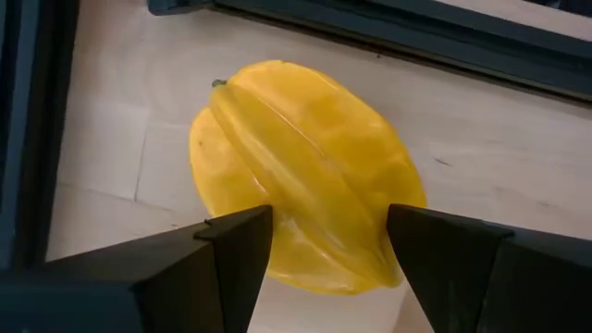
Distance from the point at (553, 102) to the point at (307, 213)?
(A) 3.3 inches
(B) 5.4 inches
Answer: B
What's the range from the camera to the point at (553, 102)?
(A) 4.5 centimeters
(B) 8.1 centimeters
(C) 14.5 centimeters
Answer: C
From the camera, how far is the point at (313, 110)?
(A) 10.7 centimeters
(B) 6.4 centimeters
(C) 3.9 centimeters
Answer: A
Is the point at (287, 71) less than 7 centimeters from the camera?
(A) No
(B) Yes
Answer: A
